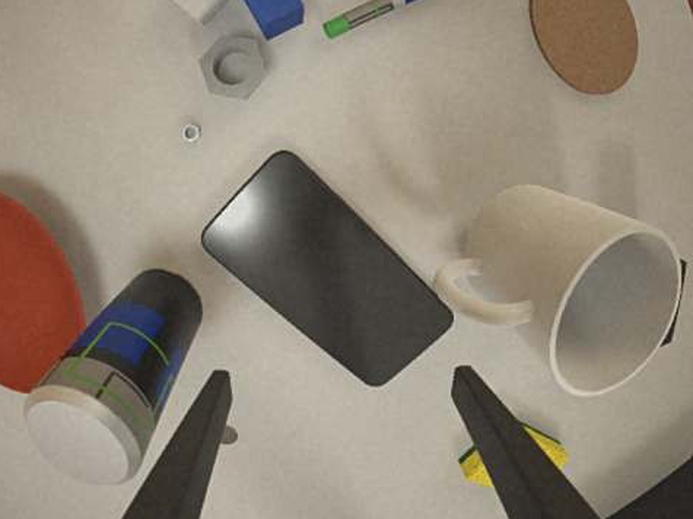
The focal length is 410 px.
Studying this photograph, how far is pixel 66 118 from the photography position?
0.198 meters

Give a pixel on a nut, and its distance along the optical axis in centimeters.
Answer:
(186, 134), 21.0 centimeters

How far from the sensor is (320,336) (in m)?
0.255

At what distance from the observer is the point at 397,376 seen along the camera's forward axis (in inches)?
11.09

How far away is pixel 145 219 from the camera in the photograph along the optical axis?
22.6cm

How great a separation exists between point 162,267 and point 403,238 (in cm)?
15.1

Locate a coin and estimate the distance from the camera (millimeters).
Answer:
(229, 435), 282 millimeters

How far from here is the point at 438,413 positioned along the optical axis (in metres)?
0.298

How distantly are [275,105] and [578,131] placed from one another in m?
0.200

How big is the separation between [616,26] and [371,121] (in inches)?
7.81

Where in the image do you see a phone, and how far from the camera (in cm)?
[326,270], 24.1 cm

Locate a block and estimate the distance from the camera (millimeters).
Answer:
(276, 13), 167 millimeters

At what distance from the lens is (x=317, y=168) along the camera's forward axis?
22.9cm

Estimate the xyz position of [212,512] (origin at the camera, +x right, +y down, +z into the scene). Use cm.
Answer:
(-12.2, 23.7, 31.5)

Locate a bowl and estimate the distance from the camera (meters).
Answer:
(2, 287), 0.222 meters

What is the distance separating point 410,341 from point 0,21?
358 millimetres

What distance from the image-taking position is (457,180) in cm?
24.0

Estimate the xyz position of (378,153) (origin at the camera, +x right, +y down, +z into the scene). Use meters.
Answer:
(0.019, -0.061, 0.230)

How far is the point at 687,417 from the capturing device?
37.1 centimetres

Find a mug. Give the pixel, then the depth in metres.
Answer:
(541, 271), 0.171 metres
